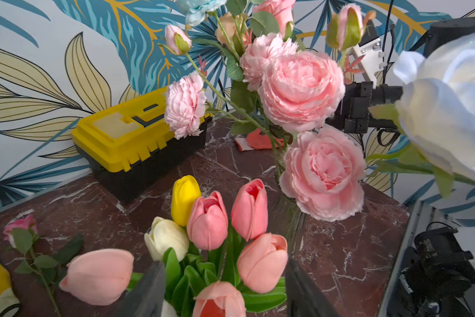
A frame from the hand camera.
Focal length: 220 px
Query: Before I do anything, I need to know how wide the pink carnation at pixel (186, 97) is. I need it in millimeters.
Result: 45
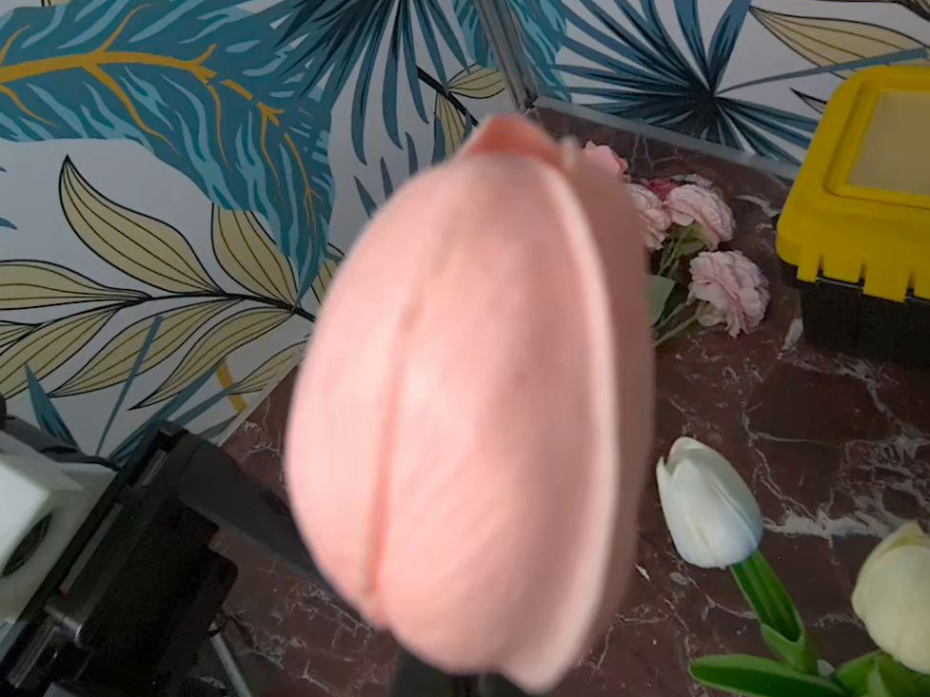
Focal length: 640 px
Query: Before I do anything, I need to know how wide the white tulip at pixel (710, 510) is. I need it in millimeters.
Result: 33
